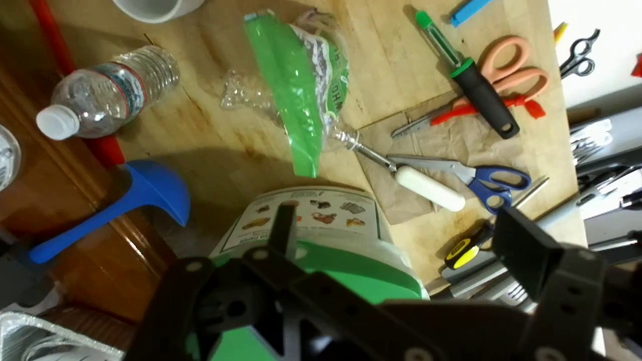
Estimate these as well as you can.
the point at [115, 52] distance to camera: 481 millimetres
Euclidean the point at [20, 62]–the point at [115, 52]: 137 millimetres
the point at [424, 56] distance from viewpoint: 452 millimetres
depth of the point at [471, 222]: 568 millimetres
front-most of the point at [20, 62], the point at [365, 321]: the point at [365, 321]
